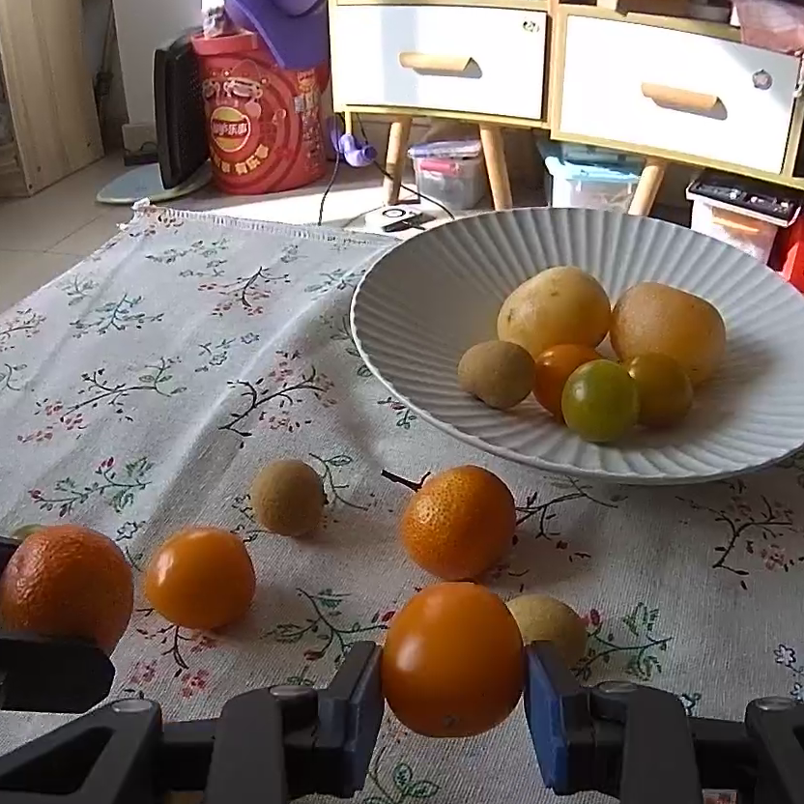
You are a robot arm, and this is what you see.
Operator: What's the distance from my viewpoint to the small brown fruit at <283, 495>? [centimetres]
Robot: The depth is 23.9 centimetres.
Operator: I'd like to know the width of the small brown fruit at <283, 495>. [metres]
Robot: Around 0.026 metres across.
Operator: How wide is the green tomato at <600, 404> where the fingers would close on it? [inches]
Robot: Looks like 1.1 inches.
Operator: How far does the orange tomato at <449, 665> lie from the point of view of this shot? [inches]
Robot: That's 5.3 inches.
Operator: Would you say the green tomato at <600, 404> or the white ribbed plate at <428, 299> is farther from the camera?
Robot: Probably the white ribbed plate.
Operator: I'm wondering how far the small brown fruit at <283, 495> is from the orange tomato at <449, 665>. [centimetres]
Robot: Roughly 12.3 centimetres.
